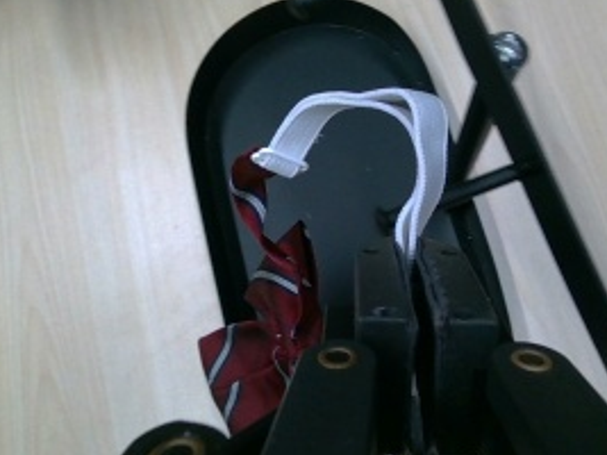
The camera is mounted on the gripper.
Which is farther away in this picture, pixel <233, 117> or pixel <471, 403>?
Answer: pixel <233, 117>
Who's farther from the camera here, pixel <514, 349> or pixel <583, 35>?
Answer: pixel <583, 35>
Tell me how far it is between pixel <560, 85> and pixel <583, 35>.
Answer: about 40 millimeters
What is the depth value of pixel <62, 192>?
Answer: about 355 millimeters
